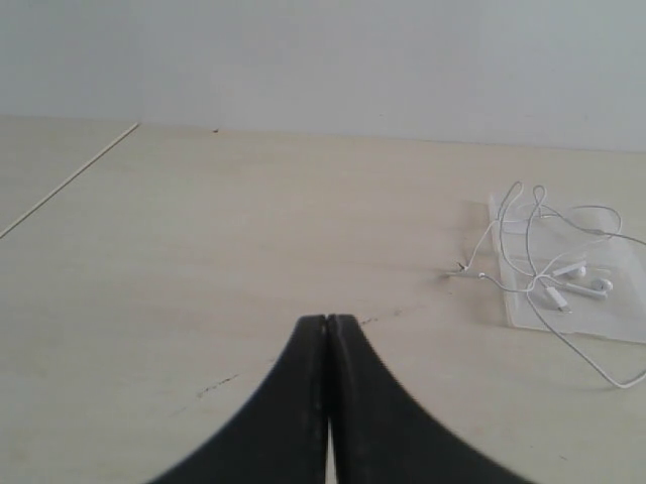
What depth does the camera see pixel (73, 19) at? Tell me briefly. Maybe 66.6 centimeters.
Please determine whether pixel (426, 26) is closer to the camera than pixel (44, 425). nope
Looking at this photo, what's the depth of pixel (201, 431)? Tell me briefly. 31.2 centimeters or so.
